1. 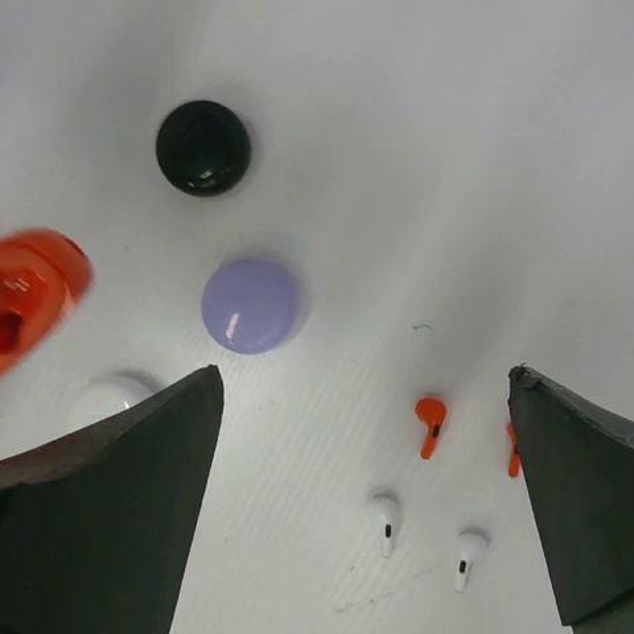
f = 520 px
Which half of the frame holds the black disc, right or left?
left
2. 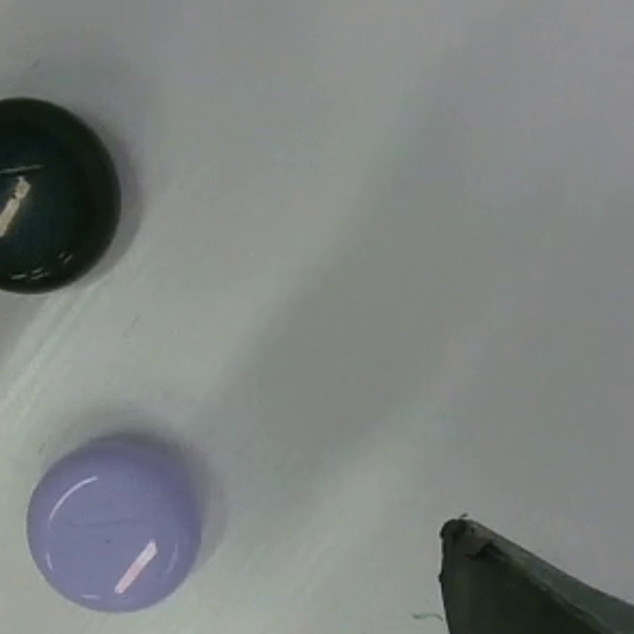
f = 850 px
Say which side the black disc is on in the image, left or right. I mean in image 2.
left
